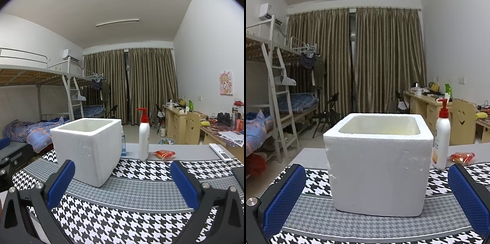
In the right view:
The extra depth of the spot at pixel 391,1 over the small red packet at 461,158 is 2.96 meters.
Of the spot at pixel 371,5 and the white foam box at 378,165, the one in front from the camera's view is the white foam box at 378,165.
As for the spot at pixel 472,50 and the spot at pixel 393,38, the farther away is the spot at pixel 393,38.
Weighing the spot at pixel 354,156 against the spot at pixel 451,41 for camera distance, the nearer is the spot at pixel 354,156.
